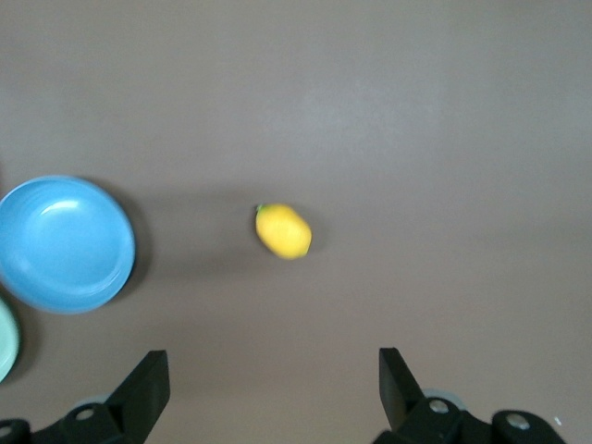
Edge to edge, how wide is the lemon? 0.079 meters
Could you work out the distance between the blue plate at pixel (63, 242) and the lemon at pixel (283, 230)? 0.332 meters
